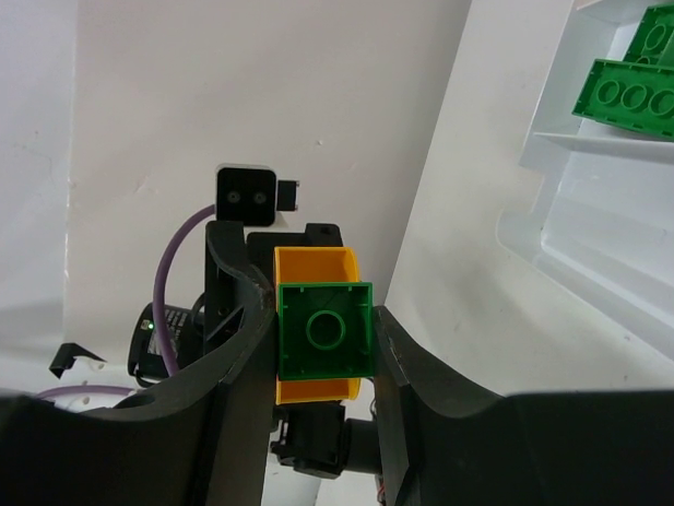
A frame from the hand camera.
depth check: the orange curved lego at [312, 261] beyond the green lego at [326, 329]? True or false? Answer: True
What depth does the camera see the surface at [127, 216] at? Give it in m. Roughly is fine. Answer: About 0.72 meters
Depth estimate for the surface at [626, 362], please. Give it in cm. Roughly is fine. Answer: About 22 centimeters
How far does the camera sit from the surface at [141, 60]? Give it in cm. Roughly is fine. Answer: About 64 centimeters
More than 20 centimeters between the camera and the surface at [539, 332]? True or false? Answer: True
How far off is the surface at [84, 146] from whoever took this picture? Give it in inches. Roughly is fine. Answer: About 26 inches
